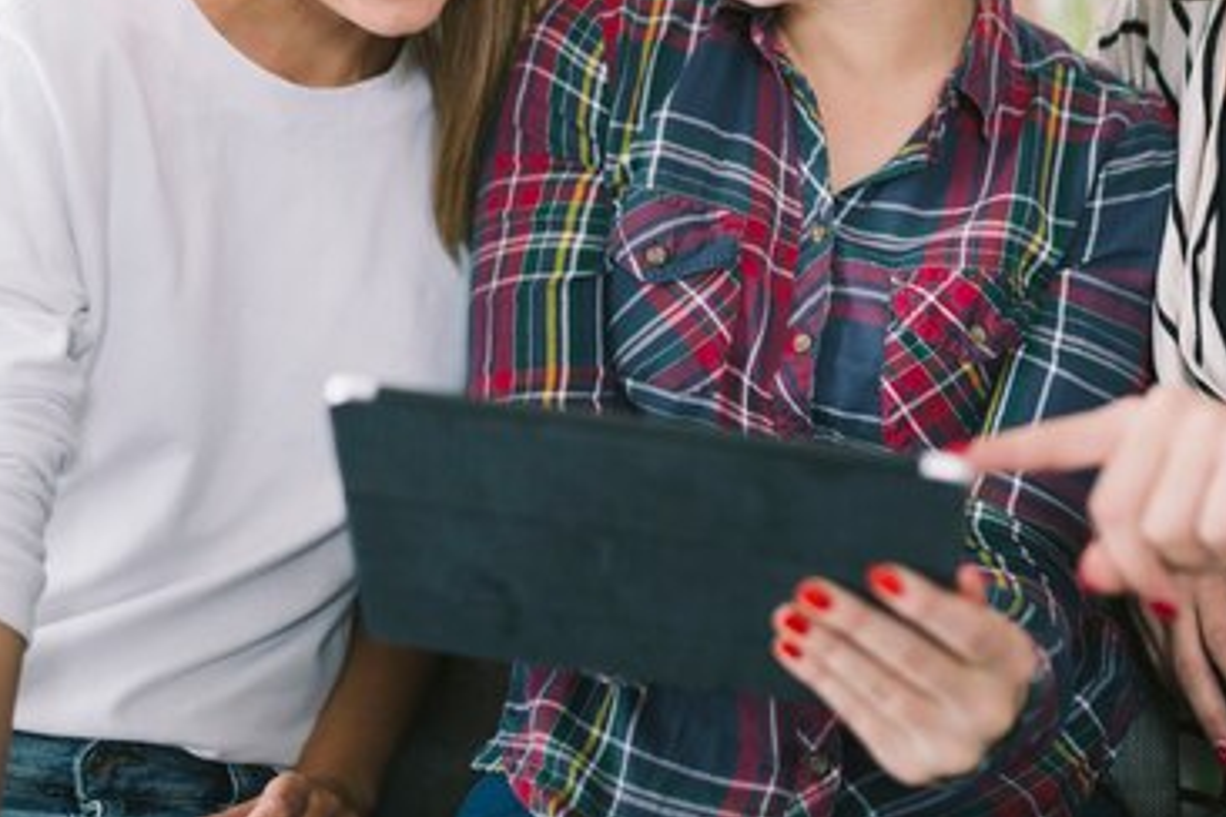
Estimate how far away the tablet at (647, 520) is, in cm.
108.4
